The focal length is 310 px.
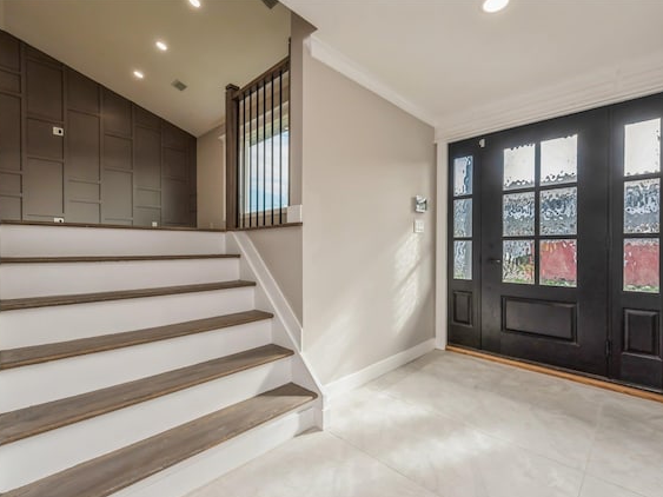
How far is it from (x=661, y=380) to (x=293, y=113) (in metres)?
3.16

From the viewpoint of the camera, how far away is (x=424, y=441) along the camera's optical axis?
5.46 ft

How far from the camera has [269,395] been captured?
183cm

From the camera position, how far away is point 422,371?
2.61 metres

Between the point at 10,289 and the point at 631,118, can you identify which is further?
the point at 631,118

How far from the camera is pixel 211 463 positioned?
141 centimetres

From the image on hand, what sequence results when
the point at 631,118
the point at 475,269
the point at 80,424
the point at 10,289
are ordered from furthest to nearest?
the point at 475,269 → the point at 631,118 → the point at 10,289 → the point at 80,424

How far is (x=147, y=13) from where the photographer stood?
317 cm

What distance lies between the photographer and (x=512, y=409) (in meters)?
1.97

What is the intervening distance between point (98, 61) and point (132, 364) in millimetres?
4688

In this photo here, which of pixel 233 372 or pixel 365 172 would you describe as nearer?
pixel 233 372

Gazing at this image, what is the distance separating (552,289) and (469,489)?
6.25 ft

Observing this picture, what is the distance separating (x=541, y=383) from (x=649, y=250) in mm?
1246

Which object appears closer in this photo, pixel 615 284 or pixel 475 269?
pixel 615 284

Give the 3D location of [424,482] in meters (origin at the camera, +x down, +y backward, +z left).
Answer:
(1.07, -1.38, -0.43)

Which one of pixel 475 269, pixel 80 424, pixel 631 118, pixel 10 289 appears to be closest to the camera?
pixel 80 424

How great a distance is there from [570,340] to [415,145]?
7.09ft

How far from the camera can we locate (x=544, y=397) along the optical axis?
83.4 inches

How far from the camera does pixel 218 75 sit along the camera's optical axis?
3683mm

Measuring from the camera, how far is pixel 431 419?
6.11 feet

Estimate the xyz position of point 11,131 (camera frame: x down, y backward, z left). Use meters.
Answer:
(-1.53, -4.13, 4.19)

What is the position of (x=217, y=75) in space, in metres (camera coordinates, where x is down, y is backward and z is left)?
(-2.06, -3.69, 1.36)

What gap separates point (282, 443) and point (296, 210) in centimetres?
136
